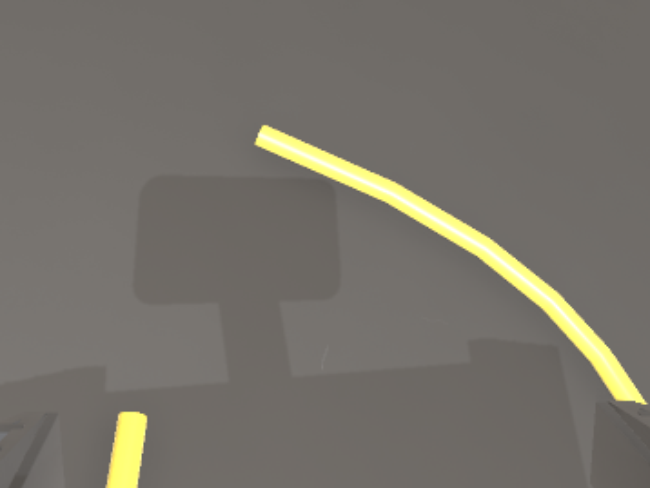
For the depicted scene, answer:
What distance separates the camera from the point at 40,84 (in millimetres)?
218

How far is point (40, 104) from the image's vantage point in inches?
8.48

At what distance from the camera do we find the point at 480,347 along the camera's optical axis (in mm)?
232

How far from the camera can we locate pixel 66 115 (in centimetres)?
21.7

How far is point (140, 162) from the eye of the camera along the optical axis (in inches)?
8.61

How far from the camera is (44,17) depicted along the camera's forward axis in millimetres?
230

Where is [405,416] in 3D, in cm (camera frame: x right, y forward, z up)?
(2.0, 21.3, -4.4)

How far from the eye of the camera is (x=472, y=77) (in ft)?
0.940

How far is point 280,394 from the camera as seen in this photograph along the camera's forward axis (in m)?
0.203

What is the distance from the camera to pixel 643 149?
30.1cm

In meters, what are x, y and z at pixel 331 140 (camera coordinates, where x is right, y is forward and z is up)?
(0.002, 0.248, 0.032)
